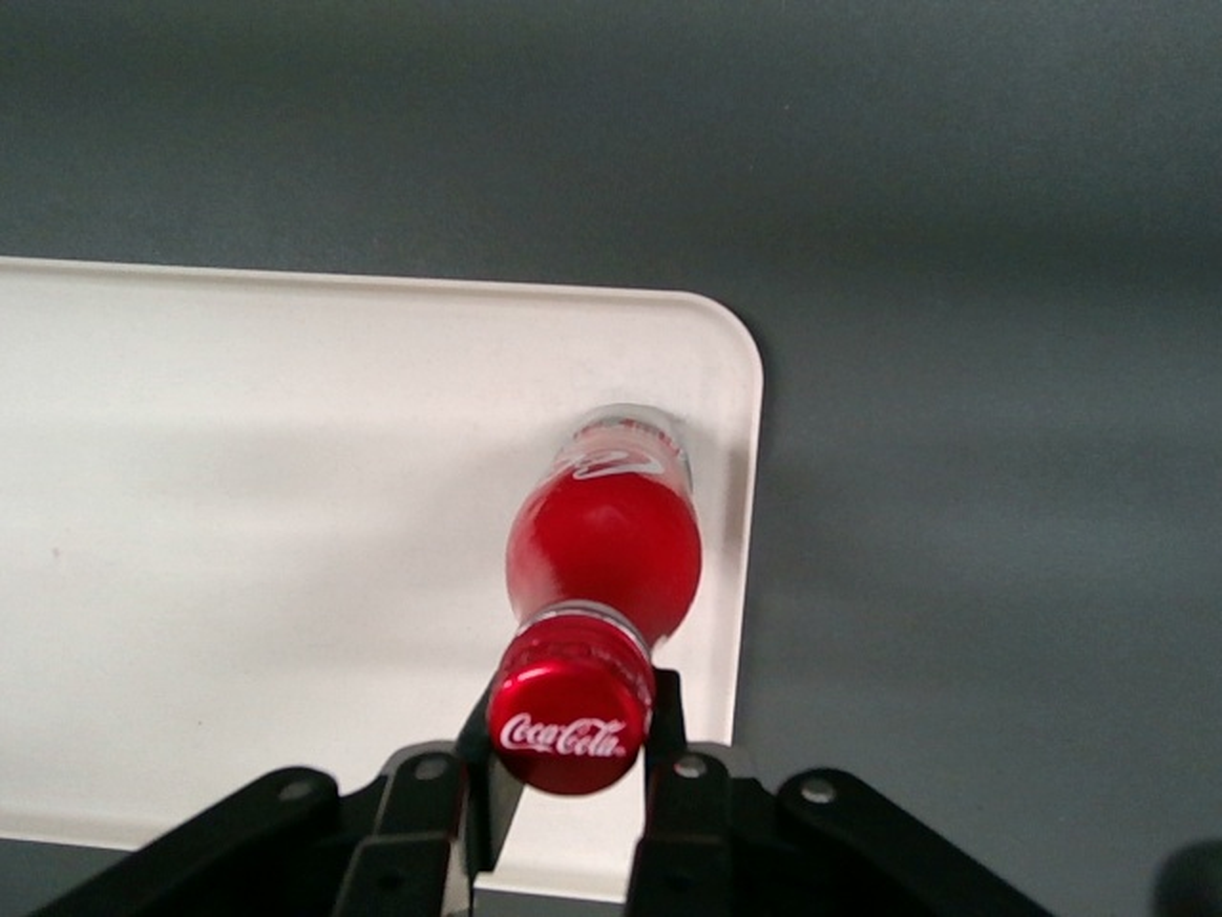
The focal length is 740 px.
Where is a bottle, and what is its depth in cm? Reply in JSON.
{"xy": [604, 539], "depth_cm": 16.6}
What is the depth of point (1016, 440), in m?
0.297
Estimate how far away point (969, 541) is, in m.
0.304
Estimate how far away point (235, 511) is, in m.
0.318
